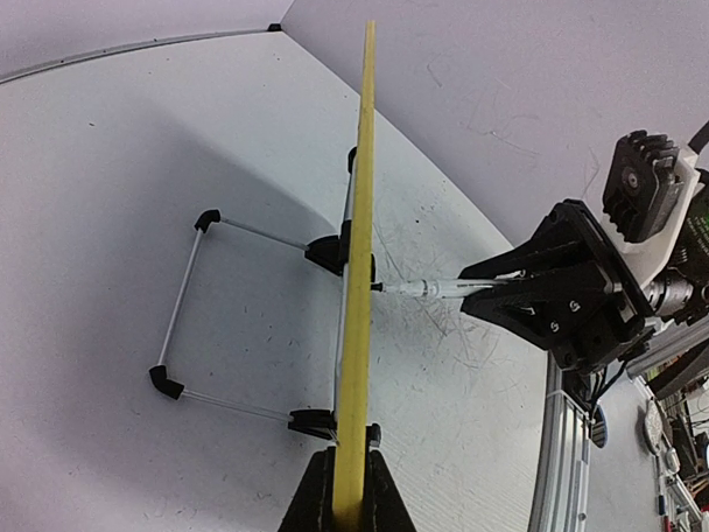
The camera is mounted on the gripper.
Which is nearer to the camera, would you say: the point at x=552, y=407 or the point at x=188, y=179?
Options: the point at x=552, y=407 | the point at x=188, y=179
the point at x=188, y=179

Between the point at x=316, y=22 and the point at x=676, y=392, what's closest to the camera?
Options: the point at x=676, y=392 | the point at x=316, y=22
the point at x=316, y=22

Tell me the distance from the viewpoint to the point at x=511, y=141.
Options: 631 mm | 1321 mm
631 mm

